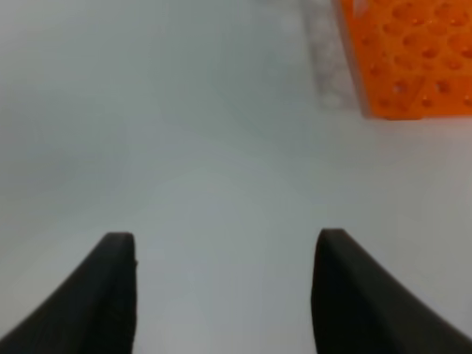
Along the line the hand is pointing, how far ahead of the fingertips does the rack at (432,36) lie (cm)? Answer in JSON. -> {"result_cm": 29}
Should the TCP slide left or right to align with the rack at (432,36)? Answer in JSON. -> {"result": "right"}
